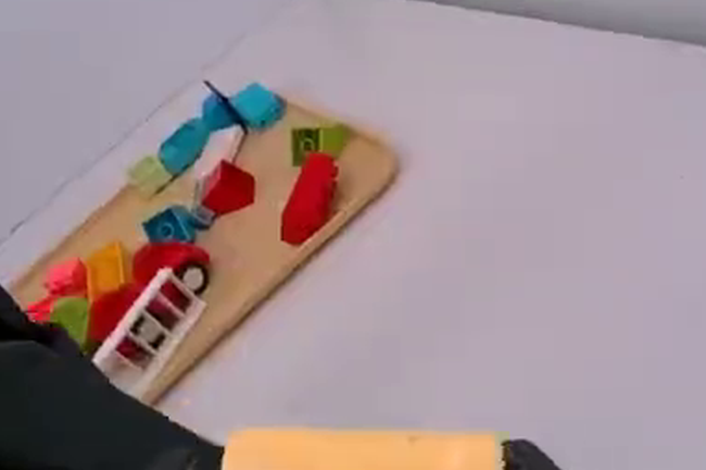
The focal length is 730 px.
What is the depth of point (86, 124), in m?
0.795
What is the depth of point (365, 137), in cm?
56.9
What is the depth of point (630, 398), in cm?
32.9
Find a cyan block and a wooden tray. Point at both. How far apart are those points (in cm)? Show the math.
Cyan block: at (171, 222), depth ≈ 58.2 cm
Wooden tray: at (254, 259), depth ≈ 53.3 cm
Gap in the image plane ≈ 7.8 cm
Depth gap = 58.2 − 53.3 = 4.9 cm
Straight-line distance = √(gap in the image plane² + depth gap²) = √(7.8² + 4.9²) = 9.2 cm
